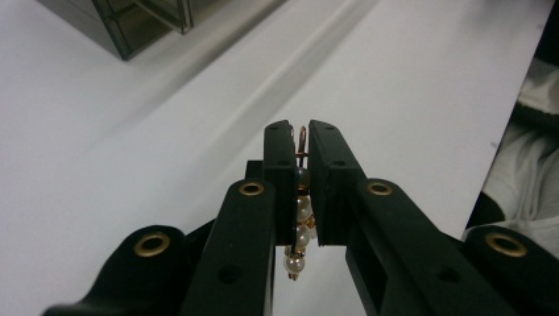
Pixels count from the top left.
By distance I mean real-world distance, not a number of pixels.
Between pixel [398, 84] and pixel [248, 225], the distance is 227 millimetres.
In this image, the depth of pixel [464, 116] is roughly 236 millimetres.
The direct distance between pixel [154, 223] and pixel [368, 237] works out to 146 millimetres.
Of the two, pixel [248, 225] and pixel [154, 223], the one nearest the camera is pixel [248, 225].
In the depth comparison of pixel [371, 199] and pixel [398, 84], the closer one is pixel [371, 199].
